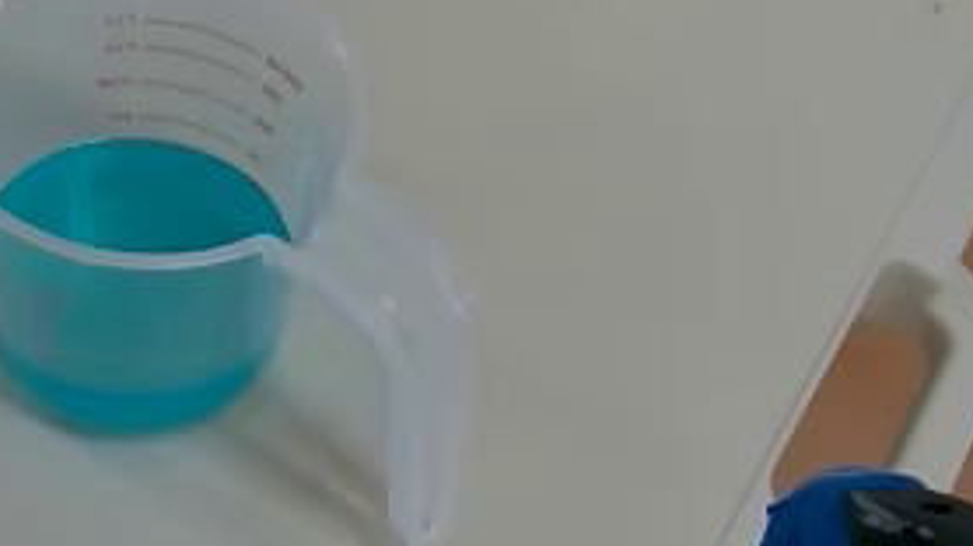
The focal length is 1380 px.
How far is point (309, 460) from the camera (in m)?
0.345
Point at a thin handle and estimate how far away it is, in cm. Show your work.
Pixel: (943, 313)
Opposite edges: (924, 266), (958, 473)
Span in the image = √((958 − 924)² + (473 − 266)²) = 210 px
Actual span ≈ 6.5 cm
Distance = focal length × actual span / span in the image = 1380 × 6.5 / 210 = 42.7 cm
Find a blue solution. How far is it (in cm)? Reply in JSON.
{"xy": [113, 348], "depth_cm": 30.7}
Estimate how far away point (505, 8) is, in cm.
43.6
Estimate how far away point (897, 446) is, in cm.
40.7
